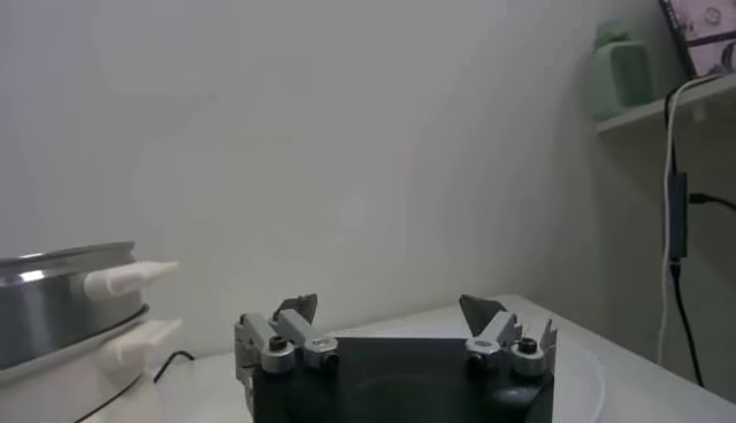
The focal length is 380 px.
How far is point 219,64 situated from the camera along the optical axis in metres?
0.67

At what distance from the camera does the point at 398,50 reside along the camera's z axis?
0.70m

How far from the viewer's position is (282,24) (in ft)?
2.22

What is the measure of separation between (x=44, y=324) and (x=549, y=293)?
747 millimetres

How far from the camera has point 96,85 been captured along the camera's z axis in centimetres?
66.5

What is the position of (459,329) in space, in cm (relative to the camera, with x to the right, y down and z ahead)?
(13.6, 18.1, 58.6)

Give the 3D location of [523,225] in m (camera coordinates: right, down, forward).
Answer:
(0.292, 0.024, 0.725)

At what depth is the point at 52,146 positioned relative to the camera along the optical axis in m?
0.67

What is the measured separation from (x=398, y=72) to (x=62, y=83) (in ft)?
1.97

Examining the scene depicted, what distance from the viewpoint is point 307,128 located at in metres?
0.69

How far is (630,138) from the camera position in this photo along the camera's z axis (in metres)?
0.74

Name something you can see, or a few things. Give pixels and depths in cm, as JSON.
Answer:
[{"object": "shelf", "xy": [644, 113], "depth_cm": 61.5}, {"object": "pale green bottle", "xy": [621, 70], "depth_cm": 68.9}]

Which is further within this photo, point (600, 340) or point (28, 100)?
point (28, 100)

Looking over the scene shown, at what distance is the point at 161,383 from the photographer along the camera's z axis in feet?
1.96

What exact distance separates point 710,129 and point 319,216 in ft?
2.51

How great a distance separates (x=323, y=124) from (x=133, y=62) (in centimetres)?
35.5

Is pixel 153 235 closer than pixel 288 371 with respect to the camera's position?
No

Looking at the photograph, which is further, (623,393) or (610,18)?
(610,18)
